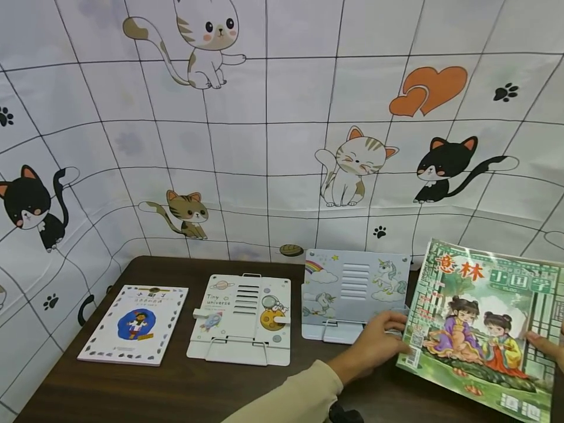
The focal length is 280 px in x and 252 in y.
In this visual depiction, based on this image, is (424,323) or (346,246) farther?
(346,246)

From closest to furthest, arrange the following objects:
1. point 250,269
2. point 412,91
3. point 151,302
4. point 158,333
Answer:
point 412,91, point 158,333, point 151,302, point 250,269

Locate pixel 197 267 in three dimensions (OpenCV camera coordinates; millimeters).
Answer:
(-237, 175, 777)

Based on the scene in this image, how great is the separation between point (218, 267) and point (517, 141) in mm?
734

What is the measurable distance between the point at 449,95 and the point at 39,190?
78.2cm

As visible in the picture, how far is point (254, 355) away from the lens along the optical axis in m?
0.564

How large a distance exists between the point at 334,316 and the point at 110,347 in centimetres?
47.7

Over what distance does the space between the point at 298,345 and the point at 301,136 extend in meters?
0.473

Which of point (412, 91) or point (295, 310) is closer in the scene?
point (412, 91)

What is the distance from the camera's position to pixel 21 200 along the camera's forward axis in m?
0.454

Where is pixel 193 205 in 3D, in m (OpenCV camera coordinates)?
(-0.226, -0.018, 0.701)

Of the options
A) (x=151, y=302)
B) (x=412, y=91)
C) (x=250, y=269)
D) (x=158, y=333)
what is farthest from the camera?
(x=250, y=269)

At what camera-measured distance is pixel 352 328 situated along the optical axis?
61.9cm

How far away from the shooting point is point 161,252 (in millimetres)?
810

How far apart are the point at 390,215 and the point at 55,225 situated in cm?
71.9

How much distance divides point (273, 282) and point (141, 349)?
1.080 feet

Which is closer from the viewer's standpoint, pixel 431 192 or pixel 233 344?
pixel 233 344

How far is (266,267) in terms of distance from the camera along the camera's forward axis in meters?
0.781

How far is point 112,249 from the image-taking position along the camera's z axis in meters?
0.702

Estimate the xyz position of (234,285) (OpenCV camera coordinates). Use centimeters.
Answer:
(-12.2, 20.7, 70.6)

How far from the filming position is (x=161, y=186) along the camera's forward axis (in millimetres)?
676

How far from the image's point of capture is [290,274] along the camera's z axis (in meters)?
0.745

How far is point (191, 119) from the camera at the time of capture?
1.807 feet
